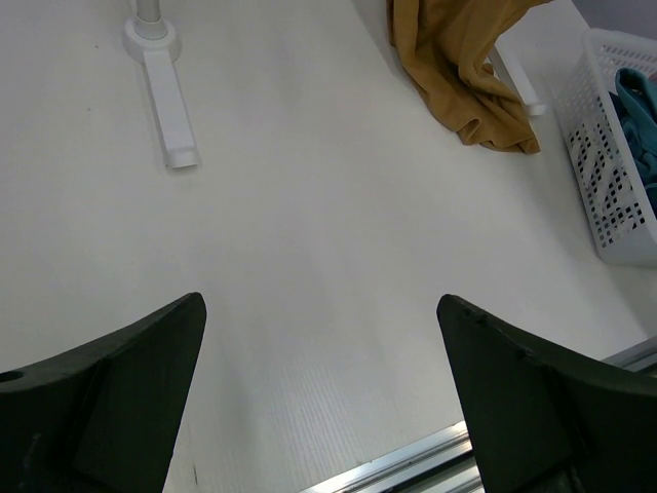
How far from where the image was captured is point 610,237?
0.503 m

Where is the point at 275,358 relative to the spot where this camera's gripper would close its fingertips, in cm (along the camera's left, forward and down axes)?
(5.0, 22.9, 8.3)

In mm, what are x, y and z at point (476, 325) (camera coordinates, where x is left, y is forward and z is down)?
(-41, 113, 21)

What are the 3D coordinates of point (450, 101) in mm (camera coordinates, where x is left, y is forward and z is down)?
(-163, 541, -203)

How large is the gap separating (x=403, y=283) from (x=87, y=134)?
37.4cm

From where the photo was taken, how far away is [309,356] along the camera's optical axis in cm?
38.6

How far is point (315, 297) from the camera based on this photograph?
411 millimetres

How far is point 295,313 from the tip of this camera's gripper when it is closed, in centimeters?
25.6

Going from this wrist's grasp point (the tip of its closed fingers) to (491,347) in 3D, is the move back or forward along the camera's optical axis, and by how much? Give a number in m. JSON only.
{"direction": "back", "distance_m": 0.046}

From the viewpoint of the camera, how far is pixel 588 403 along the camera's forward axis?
0.213 ft

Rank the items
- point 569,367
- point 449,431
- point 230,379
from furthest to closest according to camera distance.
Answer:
point 449,431 > point 230,379 > point 569,367

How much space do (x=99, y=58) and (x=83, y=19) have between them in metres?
0.063

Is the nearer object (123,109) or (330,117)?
(123,109)

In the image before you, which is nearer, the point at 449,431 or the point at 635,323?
the point at 449,431

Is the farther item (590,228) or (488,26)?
(590,228)

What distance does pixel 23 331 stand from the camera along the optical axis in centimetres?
33.6

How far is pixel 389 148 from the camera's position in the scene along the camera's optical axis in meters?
0.511

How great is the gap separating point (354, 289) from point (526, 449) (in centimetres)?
34.0

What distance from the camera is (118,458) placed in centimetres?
8.7

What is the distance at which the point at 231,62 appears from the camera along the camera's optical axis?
1.650 ft

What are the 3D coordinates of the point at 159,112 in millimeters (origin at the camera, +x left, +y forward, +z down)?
(183, 428, -148)

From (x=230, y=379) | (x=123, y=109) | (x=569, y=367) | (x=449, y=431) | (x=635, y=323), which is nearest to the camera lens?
(x=569, y=367)

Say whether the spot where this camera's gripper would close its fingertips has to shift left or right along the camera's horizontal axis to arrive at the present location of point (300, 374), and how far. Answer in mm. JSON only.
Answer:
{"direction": "left", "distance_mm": 26}

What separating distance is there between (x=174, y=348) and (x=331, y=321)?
0.294m

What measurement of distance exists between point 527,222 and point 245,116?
381mm

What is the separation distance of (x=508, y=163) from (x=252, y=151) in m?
0.351

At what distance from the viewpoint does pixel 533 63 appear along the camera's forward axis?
0.658 metres
